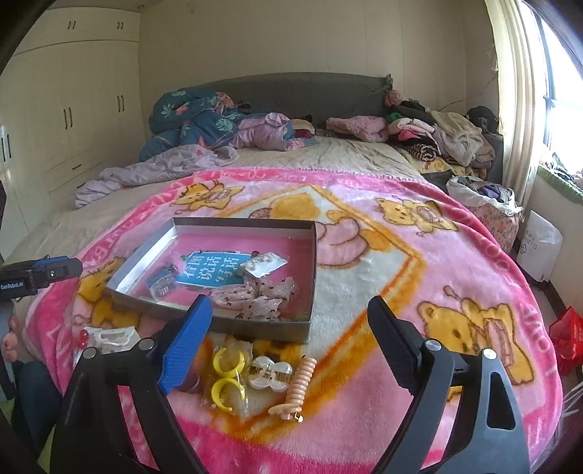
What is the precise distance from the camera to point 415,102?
4.723 ft

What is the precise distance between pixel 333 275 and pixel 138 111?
313.3 centimetres

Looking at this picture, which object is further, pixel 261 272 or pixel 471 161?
pixel 471 161

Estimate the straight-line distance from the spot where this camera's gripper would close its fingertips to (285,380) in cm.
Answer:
12.2

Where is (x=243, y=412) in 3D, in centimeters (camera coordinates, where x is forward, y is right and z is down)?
(17.3, -4.6, 17.4)

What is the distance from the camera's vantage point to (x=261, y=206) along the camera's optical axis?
1.770 feet

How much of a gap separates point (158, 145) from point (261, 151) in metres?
0.655

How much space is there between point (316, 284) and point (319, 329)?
3.15 inches

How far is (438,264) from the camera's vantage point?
33.6cm

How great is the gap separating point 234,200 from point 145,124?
9.152 feet

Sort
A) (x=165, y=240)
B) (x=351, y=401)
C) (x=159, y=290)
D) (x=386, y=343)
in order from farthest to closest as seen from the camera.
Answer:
(x=165, y=240), (x=159, y=290), (x=351, y=401), (x=386, y=343)

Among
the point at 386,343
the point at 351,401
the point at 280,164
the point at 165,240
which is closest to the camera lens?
the point at 386,343

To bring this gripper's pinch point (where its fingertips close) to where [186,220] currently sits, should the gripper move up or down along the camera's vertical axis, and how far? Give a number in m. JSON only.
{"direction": "up", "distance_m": 0.077}

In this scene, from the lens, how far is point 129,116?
6.311ft

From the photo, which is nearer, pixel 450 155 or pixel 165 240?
pixel 165 240

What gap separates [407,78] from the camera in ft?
4.983

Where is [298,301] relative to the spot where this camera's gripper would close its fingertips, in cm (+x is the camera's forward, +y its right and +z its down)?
(16.0, 1.2, 4.5)

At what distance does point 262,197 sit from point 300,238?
21.8cm

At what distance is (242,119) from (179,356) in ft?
4.792

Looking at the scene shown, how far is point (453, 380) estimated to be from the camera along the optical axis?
0.172 ft

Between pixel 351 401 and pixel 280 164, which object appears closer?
pixel 351 401

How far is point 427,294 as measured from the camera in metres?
0.284

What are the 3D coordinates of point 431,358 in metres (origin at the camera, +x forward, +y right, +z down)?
(0.061, 0.051, 0.043)

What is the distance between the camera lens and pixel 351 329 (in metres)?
0.248

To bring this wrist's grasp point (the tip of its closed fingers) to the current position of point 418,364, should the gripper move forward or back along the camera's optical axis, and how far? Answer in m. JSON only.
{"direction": "back", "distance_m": 0.068}

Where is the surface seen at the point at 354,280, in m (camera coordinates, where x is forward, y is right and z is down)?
(0.322, 0.098, 0.060)

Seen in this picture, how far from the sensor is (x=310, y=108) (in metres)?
1.762
